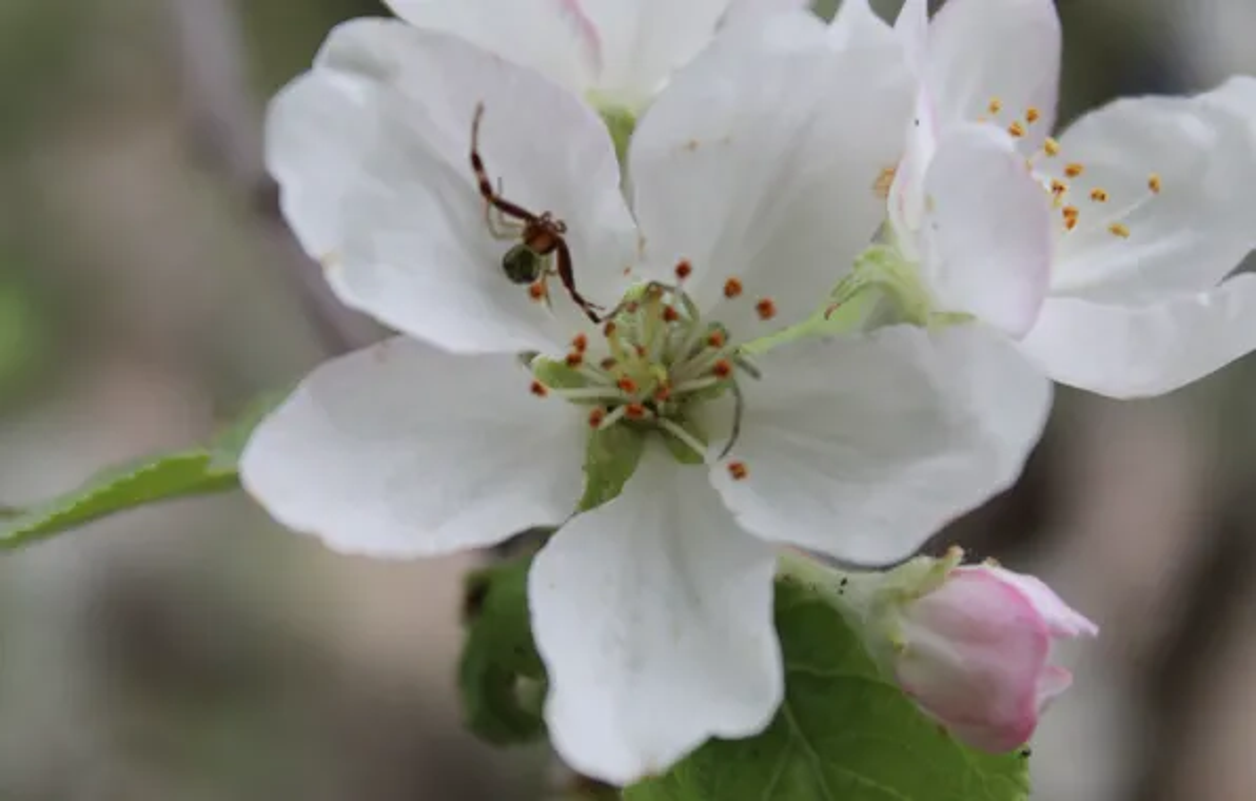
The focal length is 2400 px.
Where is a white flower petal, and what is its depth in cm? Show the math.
Position in the image: (435, 186)
Edges: (304, 81), (607, 304)
Size in pixels = sqrt((607 - 304)^2 + (304 - 81)^2) = 376 px
Real size ≈ 1.9 cm
Depth = focal length * real size / size in pixels = 2400 * 1.9 / 376 = 12.1 cm
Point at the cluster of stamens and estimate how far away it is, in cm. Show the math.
Position in the image: (658, 365)
Edges: (532, 388), (774, 315)
Size in pixels = sqrt((774 - 532)^2 + (388 - 315)^2) = 253 px
Real size ≈ 1.4 cm
Depth = focal length * real size / size in pixels = 2400 * 1.4 / 253 = 13.3 cm
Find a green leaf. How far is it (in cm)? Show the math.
Position in the image: (500, 658)
Edges: (496, 565), (504, 745)
Size in pixels = sqrt((504 - 496)^2 + (745 - 565)^2) = 180 px
Real size ≈ 1.1 cm
Depth = focal length * real size / size in pixels = 2400 * 1.1 / 180 = 14.7 cm
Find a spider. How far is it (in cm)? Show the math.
Position in the image: (527, 237)
Edges: (473, 121), (593, 321)
Size in pixels = sqrt((593 - 473)^2 + (321 - 121)^2) = 233 px
Real size ≈ 1.2 cm
Depth = focal length * real size / size in pixels = 2400 * 1.2 / 233 = 12.4 cm
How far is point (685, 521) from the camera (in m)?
0.131
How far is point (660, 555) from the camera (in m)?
0.129
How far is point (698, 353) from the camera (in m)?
0.137
